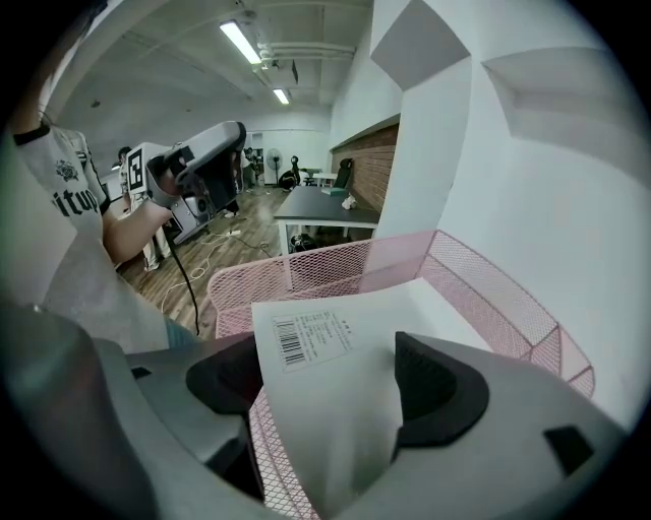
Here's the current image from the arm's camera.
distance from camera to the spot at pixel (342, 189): 173 centimetres
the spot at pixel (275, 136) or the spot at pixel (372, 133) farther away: the spot at pixel (275, 136)
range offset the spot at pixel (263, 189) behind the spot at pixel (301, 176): 69 centimetres
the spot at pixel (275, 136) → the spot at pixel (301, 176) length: 166 centimetres
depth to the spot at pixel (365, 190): 161 centimetres
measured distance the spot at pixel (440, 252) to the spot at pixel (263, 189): 554 centimetres
